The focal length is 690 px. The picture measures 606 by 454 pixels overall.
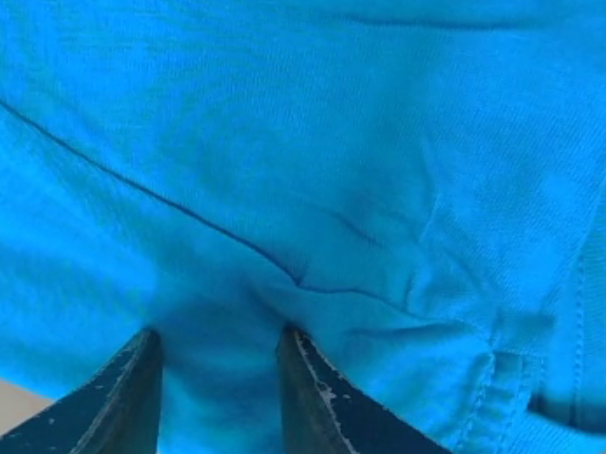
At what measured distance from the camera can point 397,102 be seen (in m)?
0.13

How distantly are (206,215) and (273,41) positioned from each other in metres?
0.04

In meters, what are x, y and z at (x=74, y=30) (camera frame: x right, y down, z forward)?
(-0.041, -0.035, 0.121)

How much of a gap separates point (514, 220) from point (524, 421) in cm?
4.8

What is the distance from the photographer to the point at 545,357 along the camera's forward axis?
153 mm

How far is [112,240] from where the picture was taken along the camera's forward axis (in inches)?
5.39

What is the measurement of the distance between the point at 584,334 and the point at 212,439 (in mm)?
86

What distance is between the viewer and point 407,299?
0.14 m

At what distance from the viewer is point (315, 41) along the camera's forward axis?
0.414 feet

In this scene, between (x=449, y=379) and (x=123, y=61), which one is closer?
(x=123, y=61)

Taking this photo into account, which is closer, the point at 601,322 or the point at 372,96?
the point at 372,96

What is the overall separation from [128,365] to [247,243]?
38 millimetres

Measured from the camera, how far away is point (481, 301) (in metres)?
0.15

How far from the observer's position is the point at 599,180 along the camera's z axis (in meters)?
0.14

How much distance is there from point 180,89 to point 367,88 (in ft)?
0.11

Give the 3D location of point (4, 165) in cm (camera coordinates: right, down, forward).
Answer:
(-5.8, -1.2, 12.9)

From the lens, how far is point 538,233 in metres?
0.14

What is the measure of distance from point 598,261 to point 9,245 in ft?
0.40

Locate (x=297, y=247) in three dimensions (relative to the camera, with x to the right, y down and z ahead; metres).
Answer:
(-0.001, 0.004, 0.142)

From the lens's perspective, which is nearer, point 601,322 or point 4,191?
point 4,191

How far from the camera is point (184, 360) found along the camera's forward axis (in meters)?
0.15
